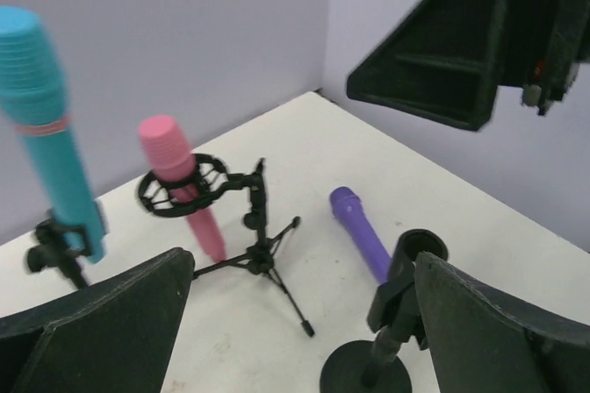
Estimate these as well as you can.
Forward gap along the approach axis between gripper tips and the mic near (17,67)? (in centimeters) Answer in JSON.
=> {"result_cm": 12.0}
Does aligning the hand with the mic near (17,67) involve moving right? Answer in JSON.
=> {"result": false}
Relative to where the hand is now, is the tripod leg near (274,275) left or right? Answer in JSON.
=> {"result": "left"}
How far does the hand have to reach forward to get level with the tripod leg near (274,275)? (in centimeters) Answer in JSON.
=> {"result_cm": 20.0}
